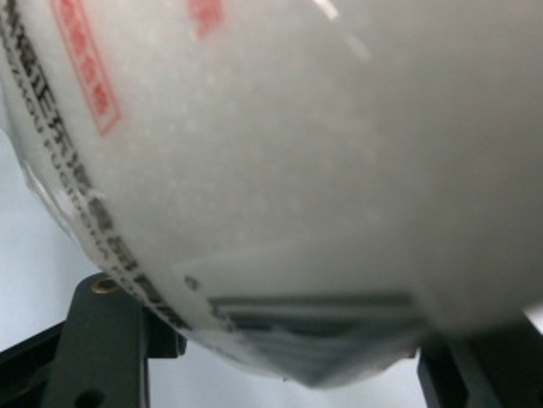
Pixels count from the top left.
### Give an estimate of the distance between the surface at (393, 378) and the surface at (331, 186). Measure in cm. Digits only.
13.5

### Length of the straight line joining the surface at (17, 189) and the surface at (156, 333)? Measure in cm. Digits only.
18.5

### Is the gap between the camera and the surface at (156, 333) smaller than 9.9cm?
yep

